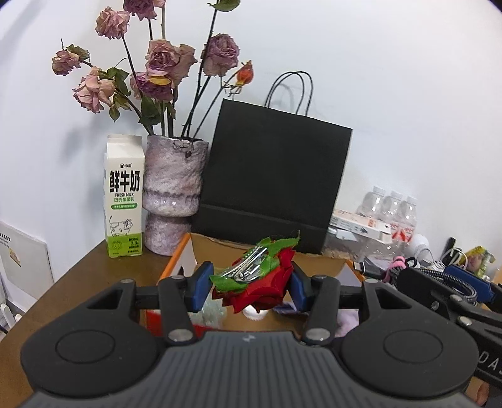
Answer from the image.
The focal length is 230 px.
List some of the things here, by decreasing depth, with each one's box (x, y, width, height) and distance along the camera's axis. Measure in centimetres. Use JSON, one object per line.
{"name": "clear plastic bottle", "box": [377, 191, 26, 48], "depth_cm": 54.0}
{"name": "clear plastic bottle", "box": [356, 186, 29, 33], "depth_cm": 53.4}
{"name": "clear plastic bottle", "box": [393, 196, 24, 47], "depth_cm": 53.3}
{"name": "open cardboard box", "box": [146, 233, 217, 103], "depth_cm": 43.6}
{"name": "black paper bag", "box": [192, 99, 160, 154], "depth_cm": 42.1}
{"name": "white flat box", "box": [330, 209, 62, 35], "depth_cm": 42.0}
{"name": "stone flower vase", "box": [142, 135, 67, 121], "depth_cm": 40.5}
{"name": "milk carton", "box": [104, 134, 41, 124], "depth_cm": 36.5}
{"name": "dried pink rose", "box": [130, 72, 43, 29], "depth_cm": 30.8}
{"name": "dried pink rose", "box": [203, 34, 37, 43], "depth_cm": 28.7}
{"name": "dried pink rose", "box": [146, 39, 51, 49], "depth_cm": 26.4}
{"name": "dried pink rose", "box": [73, 67, 42, 46], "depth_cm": 25.6}

